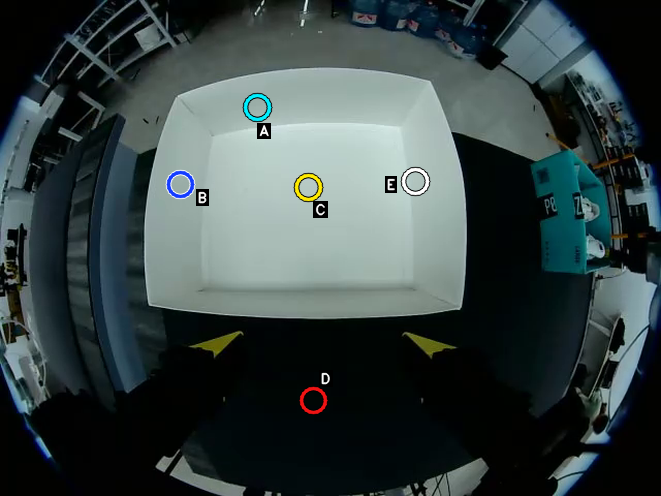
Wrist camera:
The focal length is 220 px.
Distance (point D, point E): 43.0 cm
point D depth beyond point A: 5.7 cm
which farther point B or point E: point E
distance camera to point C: 34.6 cm
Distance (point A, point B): 17.5 cm
